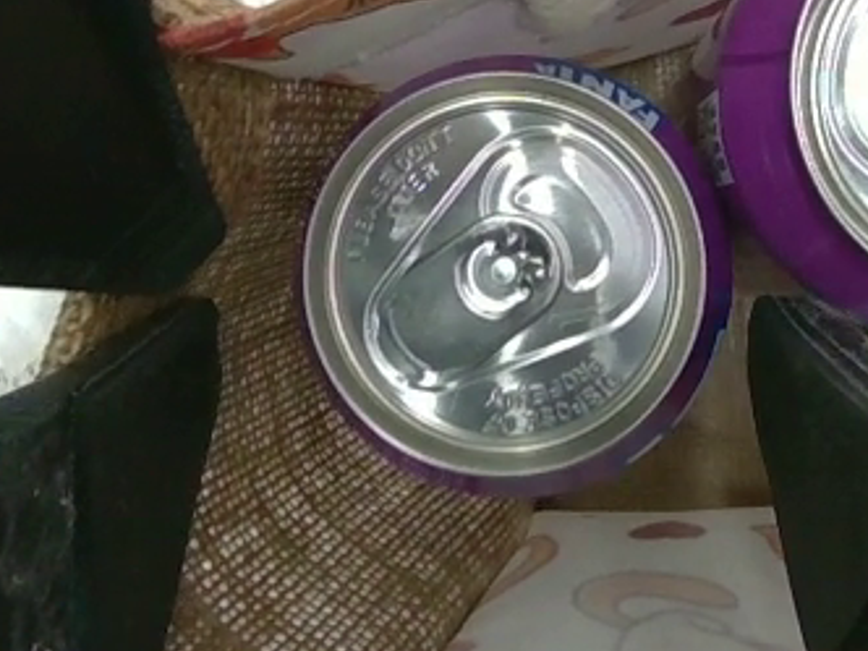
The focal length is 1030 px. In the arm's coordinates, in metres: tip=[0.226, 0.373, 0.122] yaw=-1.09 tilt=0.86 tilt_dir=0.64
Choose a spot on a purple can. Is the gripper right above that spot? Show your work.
Purple can: pixel (521, 281)
Where the gripper would land: (483, 314)
Error right in the picture ~ 0.006 m
Error up in the picture ~ 0.006 m
Picture right, in the arm's axes = (cos(yaw), sin(yaw)) = (cos(-1.09), sin(-1.09)) = (0.462, -0.887)
Picture up, in the arm's axes = (-sin(yaw), cos(yaw)) = (0.887, 0.462)
Move = error right * picture right + error up * picture up = 0.006 * (0.462, -0.887) + 0.006 * (0.887, 0.462) = (0.008, -0.003) m
Target = tip + move = (0.226, 0.373) + (0.008, -0.003) = (0.234, 0.370) m
Distance to move = sqrt(0.008**2 + (-0.003)**2) = 0.009 m
Lined up (within 0.02 m)? 0.009 < 0.02, so yes
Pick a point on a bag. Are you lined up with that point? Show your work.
Bag: pixel (330, 576)
Where the gripper would land: (483, 314)
Error right in the picture ~ -0.025 m
Error up in the picture ~ -0.042 m
Picture right, in the arm's axes = (cos(yaw), sin(yaw)) = (cos(-1.09), sin(-1.09)) = (0.462, -0.887)
Picture up, in the arm's axes = (-sin(yaw), cos(yaw)) = (0.887, 0.462)
Move = error right * picture right + error up * picture up = -0.025 * (0.462, -0.887) + (-0.042) * (0.887, 0.462) = (-0.049, 0.003) m
Target = tip + move = (0.226, 0.373) + (-0.049, 0.003) = (0.177, 0.376) m
Distance to move = sqrt((-0.049)**2 + 0.003**2) = 0.049 m
Lined up (within 0.02 m)? 0.049 >= 0.02, so no
